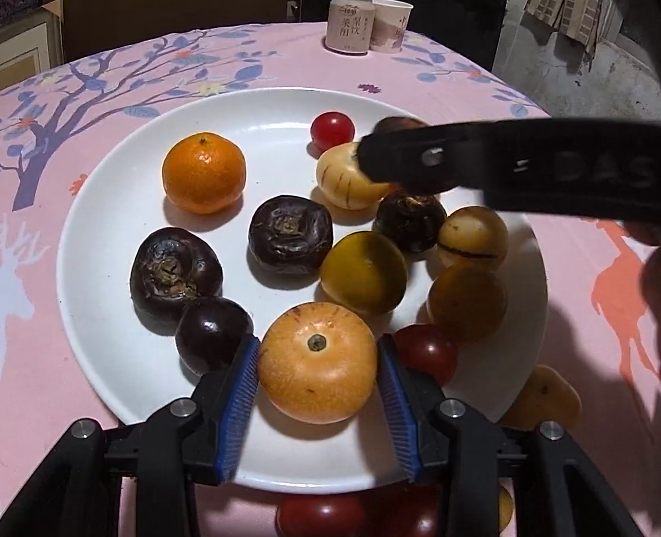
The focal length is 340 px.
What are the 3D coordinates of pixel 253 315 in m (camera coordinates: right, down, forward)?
(-0.035, 0.022, 0.153)

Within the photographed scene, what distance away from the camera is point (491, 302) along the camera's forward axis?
0.14 metres

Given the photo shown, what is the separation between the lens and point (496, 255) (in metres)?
0.16

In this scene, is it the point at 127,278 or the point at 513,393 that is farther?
the point at 127,278

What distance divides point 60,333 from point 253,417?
111mm

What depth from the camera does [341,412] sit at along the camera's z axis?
0.339 feet

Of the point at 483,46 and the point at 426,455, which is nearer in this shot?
the point at 426,455

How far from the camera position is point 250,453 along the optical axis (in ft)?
0.34

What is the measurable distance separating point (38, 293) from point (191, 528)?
176 millimetres

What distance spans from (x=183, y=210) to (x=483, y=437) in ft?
0.60

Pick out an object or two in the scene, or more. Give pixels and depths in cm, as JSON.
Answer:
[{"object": "yellow fruit", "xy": [316, 372], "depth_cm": 10.3}, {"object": "plate", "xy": [99, 249], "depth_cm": 14.3}]

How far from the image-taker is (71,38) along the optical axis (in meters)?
0.71

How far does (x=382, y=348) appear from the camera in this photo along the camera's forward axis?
0.363 ft

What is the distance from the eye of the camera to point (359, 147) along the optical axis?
117 mm

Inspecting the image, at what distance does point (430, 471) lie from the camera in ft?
0.21

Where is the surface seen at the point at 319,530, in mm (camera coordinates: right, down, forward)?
(-3, 86, 89)

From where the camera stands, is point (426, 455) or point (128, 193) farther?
point (128, 193)

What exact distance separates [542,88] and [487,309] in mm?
1675
